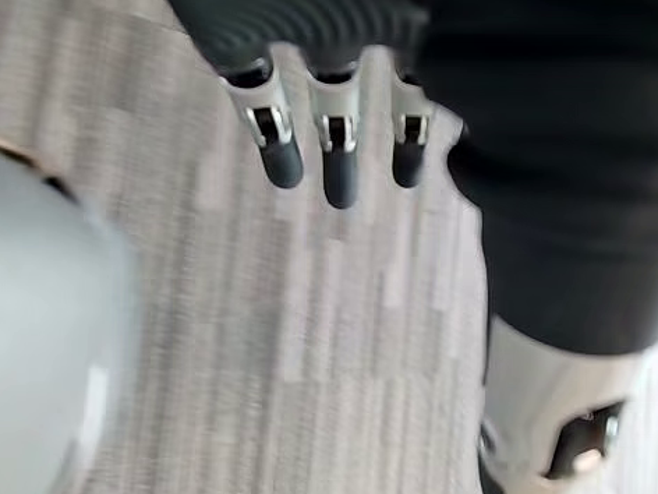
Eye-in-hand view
point (257, 348) z distance from camera	62.4 cm
point (13, 272) z distance from camera	16.4 cm
point (527, 493) z distance from camera	7.0 cm
